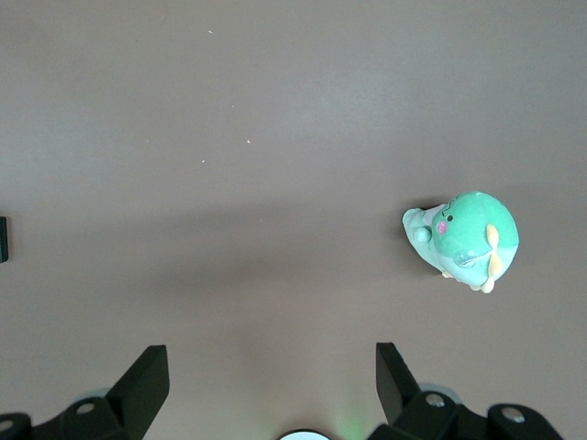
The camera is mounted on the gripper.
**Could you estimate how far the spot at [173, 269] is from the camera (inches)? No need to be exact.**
Roughly 25 inches from the viewpoint.

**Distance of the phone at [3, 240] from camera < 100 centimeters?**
Yes

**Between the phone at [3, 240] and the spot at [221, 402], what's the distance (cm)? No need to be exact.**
That's roughly 49 centimeters.

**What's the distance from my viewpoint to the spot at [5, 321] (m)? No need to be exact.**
Looks like 0.66 meters.

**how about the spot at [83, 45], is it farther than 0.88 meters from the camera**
No

